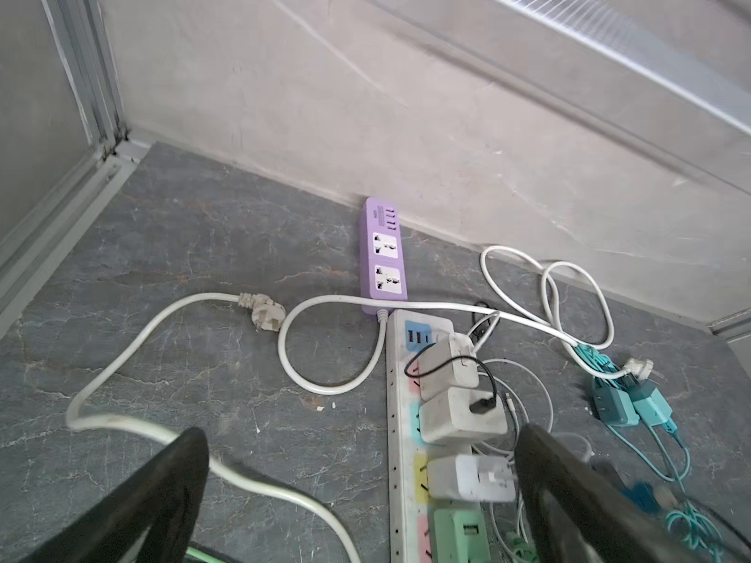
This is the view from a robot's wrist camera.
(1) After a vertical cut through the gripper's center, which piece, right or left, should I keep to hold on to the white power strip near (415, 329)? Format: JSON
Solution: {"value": "right"}
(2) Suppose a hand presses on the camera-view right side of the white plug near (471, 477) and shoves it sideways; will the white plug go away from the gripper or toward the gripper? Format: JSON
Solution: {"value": "toward the gripper"}
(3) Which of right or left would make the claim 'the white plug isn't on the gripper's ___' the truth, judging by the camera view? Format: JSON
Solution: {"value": "left"}
